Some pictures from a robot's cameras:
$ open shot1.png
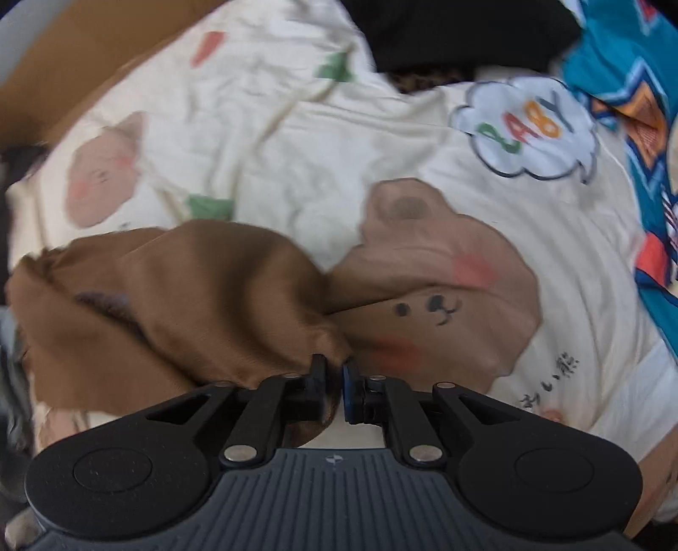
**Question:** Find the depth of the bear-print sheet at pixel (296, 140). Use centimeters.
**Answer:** 27.5 centimeters

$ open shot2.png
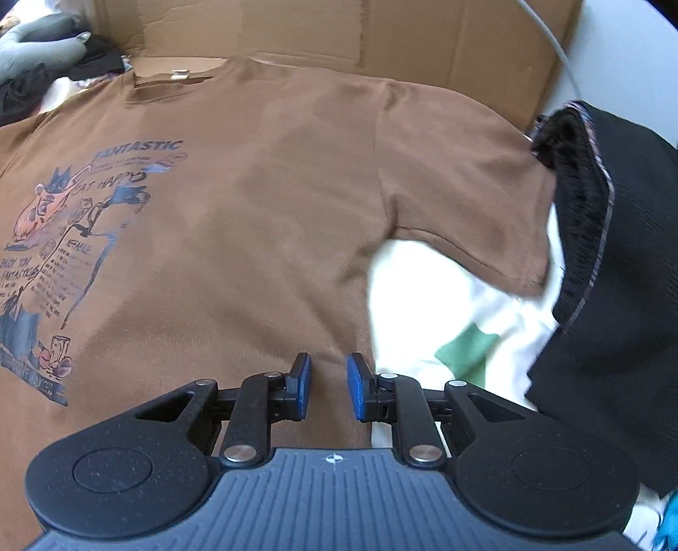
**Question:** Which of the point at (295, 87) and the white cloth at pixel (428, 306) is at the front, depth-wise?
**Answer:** the white cloth at pixel (428, 306)

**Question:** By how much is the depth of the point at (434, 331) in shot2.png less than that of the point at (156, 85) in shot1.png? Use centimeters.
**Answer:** 17.8 centimeters

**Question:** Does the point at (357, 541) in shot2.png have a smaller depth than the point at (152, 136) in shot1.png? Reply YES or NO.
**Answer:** YES

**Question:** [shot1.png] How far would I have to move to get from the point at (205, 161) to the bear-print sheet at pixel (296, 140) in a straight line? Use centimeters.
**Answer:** 10.6 centimeters

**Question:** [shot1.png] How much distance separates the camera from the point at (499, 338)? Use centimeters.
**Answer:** 22.8 centimeters

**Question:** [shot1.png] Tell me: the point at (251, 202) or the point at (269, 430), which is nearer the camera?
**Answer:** the point at (269, 430)

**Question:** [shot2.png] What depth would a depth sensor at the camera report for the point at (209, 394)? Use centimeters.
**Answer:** 8.0 centimeters

